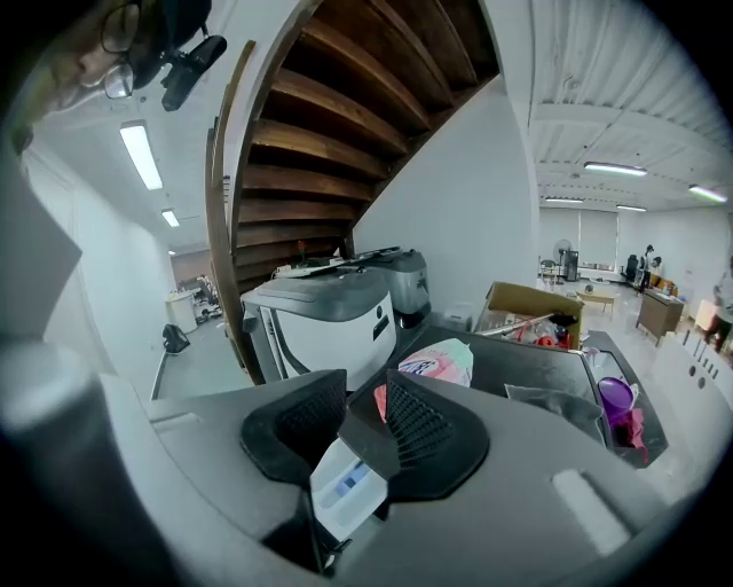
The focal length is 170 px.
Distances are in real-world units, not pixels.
Any idea how far the point at (521, 291) is from the point at (316, 240)? 187.5 centimeters
depth of the point at (288, 210) 122.7 centimeters
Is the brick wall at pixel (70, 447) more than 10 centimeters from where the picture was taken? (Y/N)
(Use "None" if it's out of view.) None
Depth reading at the appliance at pixel (326, 321)? (Use "None" if it's out of view.) 52.3 centimeters
Where in the image do you see a pink bag, and how far from the camera (in centimetres)? (Use "None" if it's out of view.) (441, 365), 31.6 centimeters
